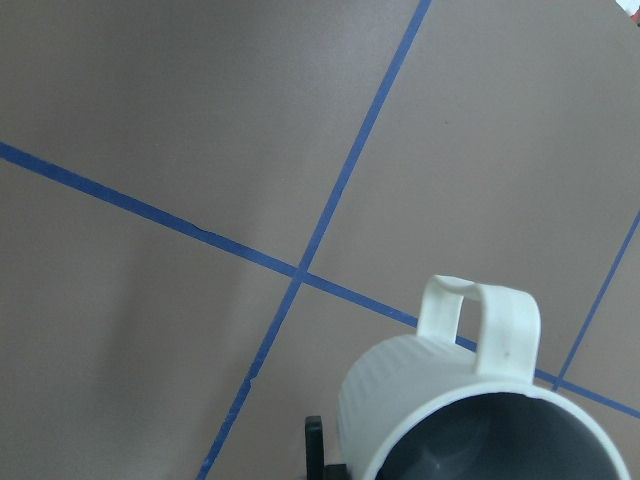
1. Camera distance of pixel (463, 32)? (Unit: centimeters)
~42.5 cm
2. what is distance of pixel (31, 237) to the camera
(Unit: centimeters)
~32.1 cm
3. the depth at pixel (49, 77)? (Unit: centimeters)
~30.6 cm
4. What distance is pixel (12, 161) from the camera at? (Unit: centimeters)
~30.7 cm
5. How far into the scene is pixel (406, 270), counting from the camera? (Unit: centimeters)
~45.6 cm
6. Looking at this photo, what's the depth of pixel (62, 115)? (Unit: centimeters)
~31.3 cm
